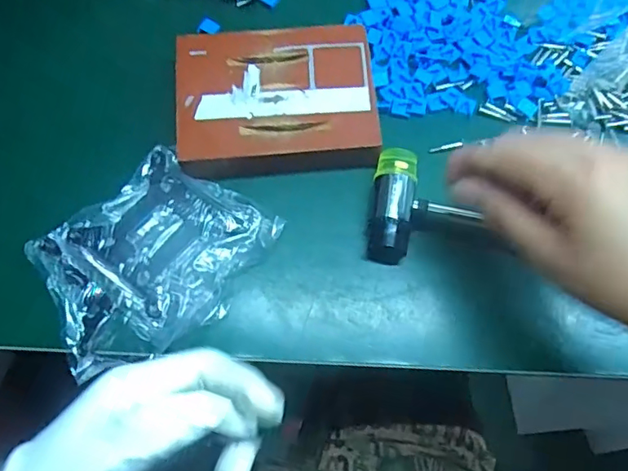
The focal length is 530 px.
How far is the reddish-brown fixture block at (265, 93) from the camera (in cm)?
37.7
